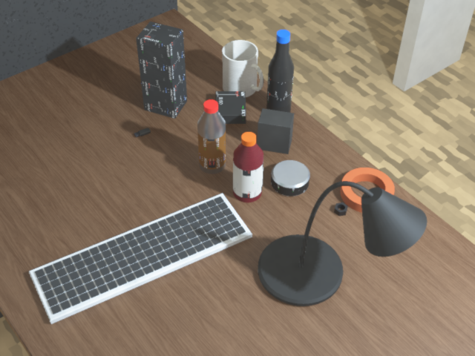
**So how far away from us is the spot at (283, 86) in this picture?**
About 1.66 m from the camera.

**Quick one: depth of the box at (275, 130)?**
Roughly 1.61 m.

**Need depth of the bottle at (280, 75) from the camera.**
Approximately 1.64 m.

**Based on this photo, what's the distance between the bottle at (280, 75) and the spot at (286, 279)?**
0.50 m or so.

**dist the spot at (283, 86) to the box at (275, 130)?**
About 0.12 m.

